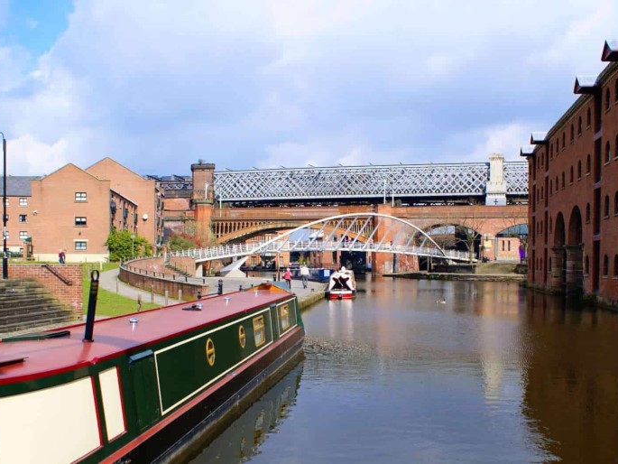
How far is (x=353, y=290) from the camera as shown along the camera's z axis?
28.9m

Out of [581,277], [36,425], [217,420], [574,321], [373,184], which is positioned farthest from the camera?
[373,184]

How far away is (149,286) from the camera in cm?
2579

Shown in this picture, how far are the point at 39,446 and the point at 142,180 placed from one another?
195 feet

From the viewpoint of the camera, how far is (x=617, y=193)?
877 inches

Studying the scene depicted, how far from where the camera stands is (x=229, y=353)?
28.9 feet

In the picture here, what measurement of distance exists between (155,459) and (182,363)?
48.4 inches

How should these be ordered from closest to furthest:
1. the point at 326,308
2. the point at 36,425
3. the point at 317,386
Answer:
1. the point at 36,425
2. the point at 317,386
3. the point at 326,308

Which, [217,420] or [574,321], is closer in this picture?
[217,420]

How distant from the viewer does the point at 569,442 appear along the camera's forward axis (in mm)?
7450

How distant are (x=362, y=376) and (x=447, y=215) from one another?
5153cm

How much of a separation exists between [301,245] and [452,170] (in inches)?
1134

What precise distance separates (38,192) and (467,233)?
37274mm

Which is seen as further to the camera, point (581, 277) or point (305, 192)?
point (305, 192)

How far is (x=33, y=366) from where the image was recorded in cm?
475

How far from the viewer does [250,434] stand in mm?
7927

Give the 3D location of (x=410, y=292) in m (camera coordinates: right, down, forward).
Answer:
(5.32, 3.20, 33.49)

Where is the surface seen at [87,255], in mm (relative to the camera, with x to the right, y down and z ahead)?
(-16099, 1737, 46749)

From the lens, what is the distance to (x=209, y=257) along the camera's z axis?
42.5 metres

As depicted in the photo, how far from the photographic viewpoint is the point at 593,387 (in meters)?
10.1

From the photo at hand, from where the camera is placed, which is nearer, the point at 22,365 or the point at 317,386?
the point at 22,365

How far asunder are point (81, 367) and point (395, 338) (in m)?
11.3

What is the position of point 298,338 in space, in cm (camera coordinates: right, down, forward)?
(-22, 223, 1335)
